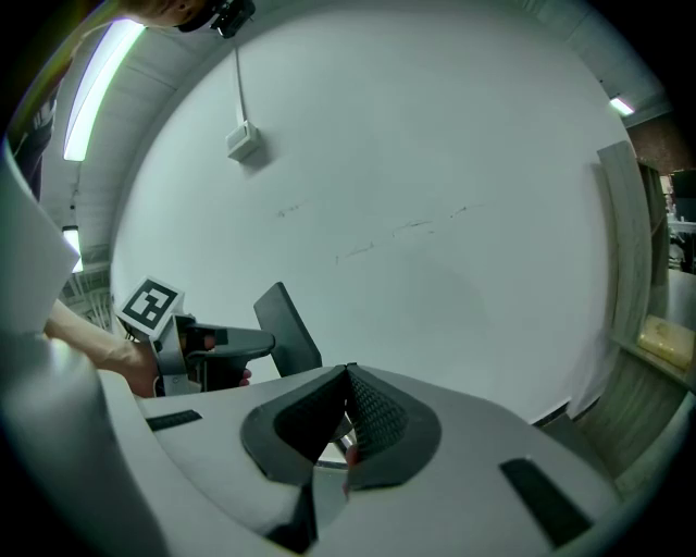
Estimate the distance between the camera and the nozzle at (284, 327). Report lengths in centimetres. Roughly is fine. Tell me briefly. -> About 22 centimeters.
Guess how far point (491, 263) is from the lens. Report lengths in centimetres. Roughly is fine. Tell me briefly. -> Roughly 30 centimeters from the viewpoint.
what is the distance from camera to point (474, 295) minus the distance to point (319, 380)
Report lengths in centimetres. Roughly is fine. Answer in a sentence. -> That's about 23 centimeters.
